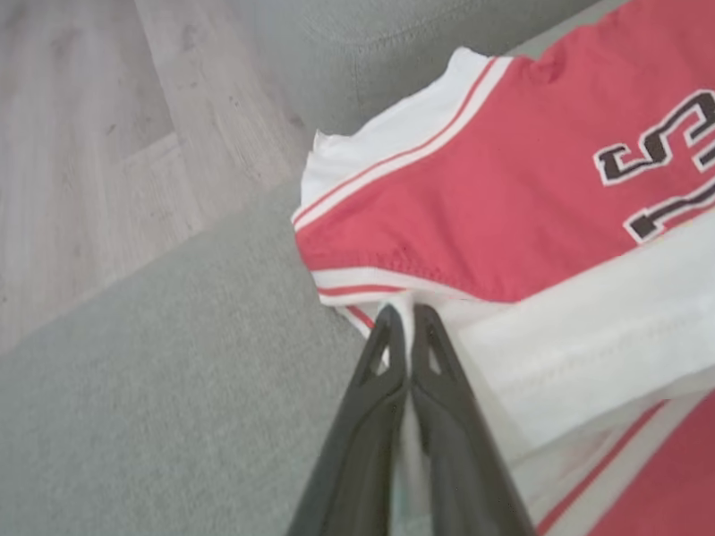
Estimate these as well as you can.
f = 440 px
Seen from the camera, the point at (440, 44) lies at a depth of 383mm.
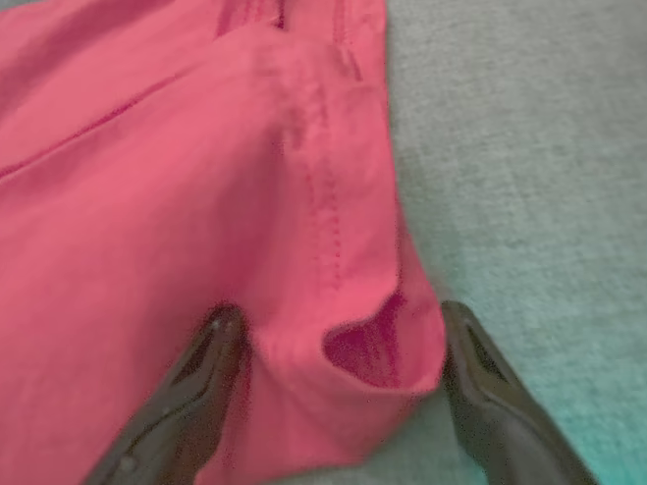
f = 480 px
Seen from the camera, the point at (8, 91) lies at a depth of 175mm.
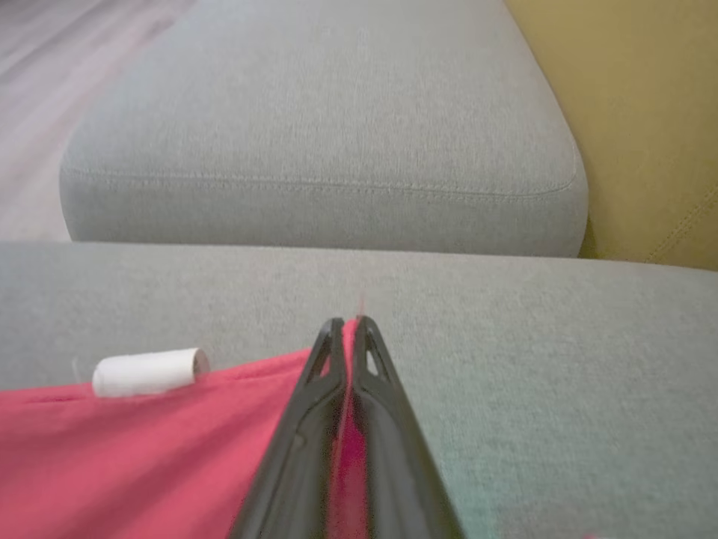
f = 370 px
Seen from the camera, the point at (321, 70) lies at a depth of 404mm.
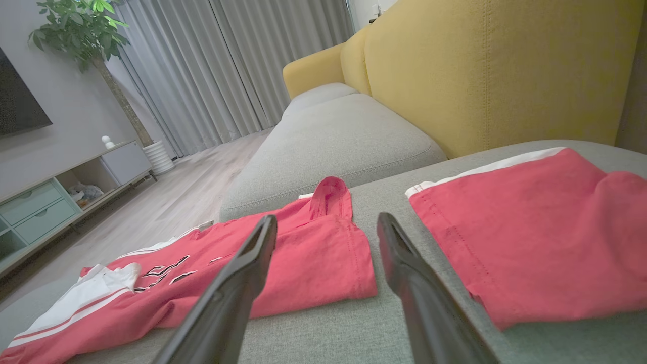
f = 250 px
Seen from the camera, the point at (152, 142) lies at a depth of 2989mm.
